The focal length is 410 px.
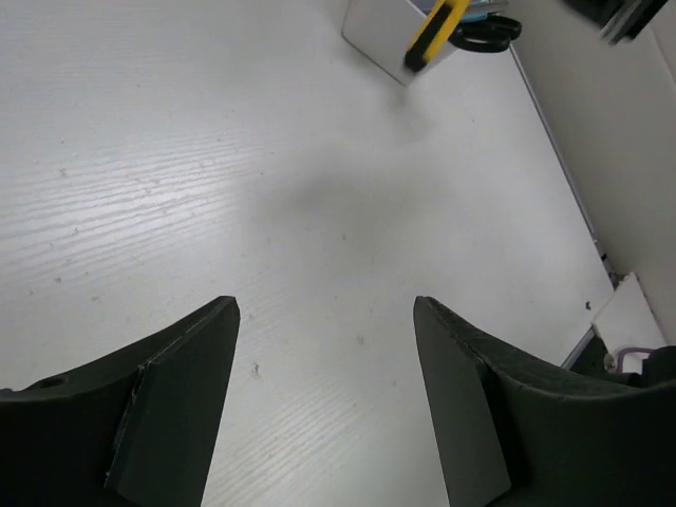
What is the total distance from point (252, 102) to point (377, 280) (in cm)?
17.3

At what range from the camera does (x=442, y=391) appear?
0.354ft

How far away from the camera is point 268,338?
280 mm

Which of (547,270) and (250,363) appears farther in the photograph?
(547,270)

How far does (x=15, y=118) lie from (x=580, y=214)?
660 mm

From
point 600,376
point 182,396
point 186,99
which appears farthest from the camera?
point 600,376

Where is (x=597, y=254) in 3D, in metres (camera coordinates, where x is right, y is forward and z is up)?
(0.384, 0.613, 0.008)

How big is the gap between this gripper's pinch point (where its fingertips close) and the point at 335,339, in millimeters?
167

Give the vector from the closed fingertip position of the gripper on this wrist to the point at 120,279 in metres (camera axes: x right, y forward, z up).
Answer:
(-0.121, 0.086, 0.005)

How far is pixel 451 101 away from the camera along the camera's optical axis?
1.577 ft

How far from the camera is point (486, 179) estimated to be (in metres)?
0.484

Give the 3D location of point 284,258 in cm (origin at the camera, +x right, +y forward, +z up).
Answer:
(-4.1, 30.2, 0.1)

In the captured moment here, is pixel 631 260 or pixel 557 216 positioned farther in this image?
pixel 631 260

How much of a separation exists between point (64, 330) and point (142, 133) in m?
0.128

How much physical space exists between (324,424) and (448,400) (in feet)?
0.678

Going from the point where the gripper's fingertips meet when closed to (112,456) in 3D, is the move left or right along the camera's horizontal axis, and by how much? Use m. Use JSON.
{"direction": "left", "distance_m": 0.032}

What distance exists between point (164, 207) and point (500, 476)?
0.804 ft

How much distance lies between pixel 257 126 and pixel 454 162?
235mm

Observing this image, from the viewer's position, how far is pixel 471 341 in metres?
0.097

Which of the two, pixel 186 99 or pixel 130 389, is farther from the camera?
pixel 186 99

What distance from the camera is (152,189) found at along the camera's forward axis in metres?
0.258

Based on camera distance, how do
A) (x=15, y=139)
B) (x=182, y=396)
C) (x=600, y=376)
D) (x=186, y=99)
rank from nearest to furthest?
(x=182, y=396) < (x=15, y=139) < (x=186, y=99) < (x=600, y=376)

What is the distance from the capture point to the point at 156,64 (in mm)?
279

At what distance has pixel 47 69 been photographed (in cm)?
24.0

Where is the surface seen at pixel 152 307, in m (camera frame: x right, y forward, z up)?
(-0.111, 0.242, -0.029)

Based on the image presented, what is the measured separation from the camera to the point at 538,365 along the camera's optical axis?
8.2cm

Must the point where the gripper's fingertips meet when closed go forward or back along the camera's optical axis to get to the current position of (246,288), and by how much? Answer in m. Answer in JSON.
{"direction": "forward", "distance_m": 0.130}
